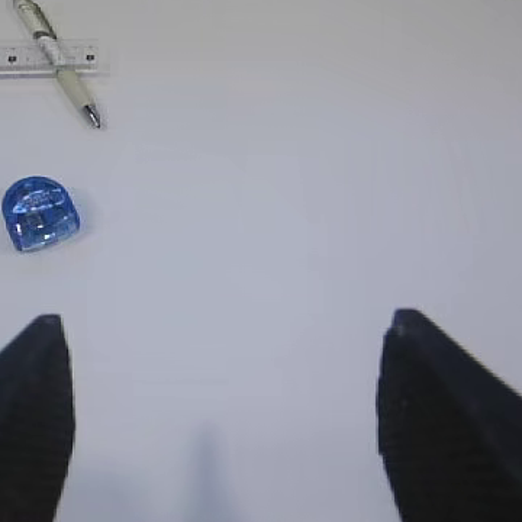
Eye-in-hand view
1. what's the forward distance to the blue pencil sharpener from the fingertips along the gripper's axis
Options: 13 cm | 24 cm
24 cm
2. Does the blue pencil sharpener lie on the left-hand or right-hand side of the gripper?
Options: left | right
left
